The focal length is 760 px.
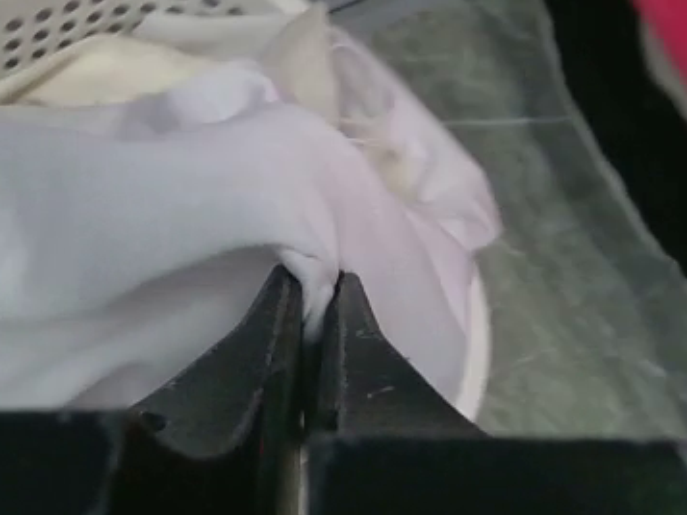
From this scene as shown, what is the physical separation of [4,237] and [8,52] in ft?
0.452

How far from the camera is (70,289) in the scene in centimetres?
16.3

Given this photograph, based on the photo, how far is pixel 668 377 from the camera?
47.4 centimetres

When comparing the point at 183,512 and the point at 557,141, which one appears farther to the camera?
the point at 557,141

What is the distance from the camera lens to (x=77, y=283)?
161mm

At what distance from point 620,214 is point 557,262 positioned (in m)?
0.067

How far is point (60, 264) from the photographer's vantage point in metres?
0.164

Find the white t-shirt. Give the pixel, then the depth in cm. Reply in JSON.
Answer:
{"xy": [66, 237], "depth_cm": 16.3}

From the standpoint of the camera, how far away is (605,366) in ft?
1.486

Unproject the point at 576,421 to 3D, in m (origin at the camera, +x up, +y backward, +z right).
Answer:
(-0.093, -0.436, 0.133)

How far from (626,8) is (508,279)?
0.165 m

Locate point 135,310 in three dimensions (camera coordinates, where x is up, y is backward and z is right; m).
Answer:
(-0.011, -0.163, -0.044)

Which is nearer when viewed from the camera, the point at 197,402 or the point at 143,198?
the point at 197,402

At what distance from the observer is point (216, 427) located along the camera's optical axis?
76mm

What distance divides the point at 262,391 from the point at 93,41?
26.0cm

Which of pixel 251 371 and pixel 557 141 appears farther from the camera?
pixel 557 141

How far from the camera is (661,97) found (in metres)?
0.343

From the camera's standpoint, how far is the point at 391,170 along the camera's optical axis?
29.6 centimetres
